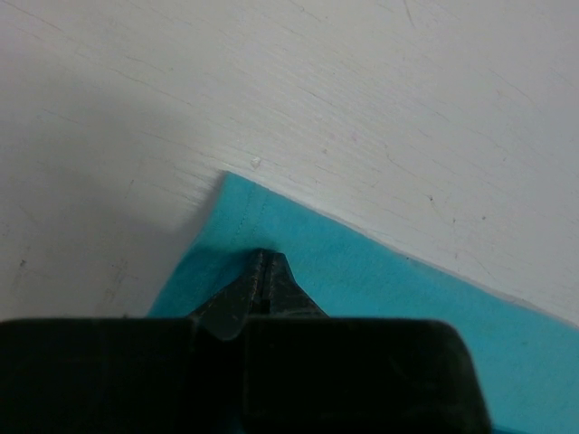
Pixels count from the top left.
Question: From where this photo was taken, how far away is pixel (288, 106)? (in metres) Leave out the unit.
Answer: 0.15

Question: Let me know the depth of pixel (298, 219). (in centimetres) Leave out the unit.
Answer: 16

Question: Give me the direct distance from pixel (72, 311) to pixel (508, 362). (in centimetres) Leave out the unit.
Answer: 23

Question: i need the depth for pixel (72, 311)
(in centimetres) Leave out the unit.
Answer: 13

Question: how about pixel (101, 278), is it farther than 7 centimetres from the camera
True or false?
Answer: True

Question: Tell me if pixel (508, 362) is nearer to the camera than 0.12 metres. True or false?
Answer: False

